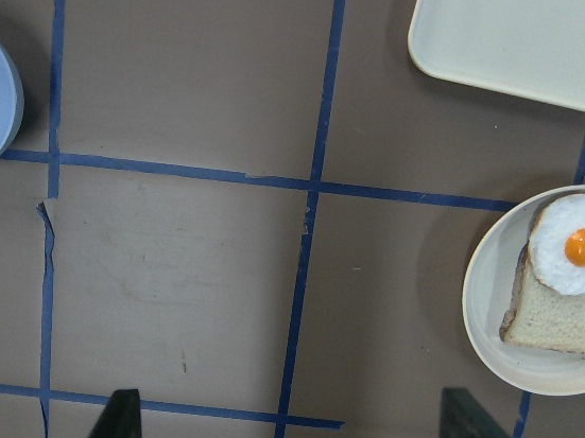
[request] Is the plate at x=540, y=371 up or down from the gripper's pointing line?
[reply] down
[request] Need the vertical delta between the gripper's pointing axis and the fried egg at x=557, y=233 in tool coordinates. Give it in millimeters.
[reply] 20 up
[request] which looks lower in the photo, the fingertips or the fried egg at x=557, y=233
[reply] the fingertips
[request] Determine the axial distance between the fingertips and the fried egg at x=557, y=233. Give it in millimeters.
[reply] 273
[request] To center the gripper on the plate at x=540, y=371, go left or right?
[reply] right
